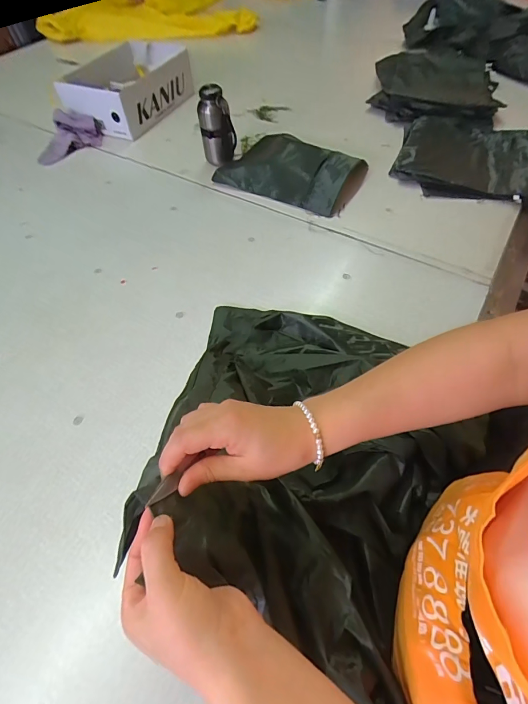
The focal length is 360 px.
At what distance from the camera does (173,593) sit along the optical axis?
217 mm

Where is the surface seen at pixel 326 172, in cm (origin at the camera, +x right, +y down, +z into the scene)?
(13.7, -39.5, 79.0)

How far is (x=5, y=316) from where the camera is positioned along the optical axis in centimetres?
68.7

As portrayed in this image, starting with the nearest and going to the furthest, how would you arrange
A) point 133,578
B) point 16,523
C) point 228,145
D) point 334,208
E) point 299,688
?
point 299,688 → point 133,578 → point 16,523 → point 334,208 → point 228,145

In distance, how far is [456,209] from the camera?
0.811 meters

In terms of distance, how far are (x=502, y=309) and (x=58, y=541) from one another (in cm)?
77.5

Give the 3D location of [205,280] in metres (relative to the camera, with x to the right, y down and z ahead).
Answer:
(-0.118, -0.144, 0.720)

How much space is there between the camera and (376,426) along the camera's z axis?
0.300 m

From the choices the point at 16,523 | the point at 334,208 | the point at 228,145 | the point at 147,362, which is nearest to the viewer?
the point at 16,523

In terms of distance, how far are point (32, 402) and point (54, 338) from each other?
0.435ft

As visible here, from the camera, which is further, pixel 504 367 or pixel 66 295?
pixel 66 295

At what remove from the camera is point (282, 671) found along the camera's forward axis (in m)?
0.215

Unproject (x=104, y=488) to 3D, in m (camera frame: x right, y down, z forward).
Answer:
(-0.221, 0.190, 0.498)

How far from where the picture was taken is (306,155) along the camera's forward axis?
861 mm

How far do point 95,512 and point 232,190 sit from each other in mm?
739

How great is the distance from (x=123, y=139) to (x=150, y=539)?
1.111m

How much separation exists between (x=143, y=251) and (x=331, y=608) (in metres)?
0.711

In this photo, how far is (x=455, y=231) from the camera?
765 mm

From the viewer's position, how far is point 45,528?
46.9 cm

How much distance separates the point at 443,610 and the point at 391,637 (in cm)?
10.4

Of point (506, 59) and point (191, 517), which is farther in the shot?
point (506, 59)

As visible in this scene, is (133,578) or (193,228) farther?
(193,228)

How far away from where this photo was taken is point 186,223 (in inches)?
32.08
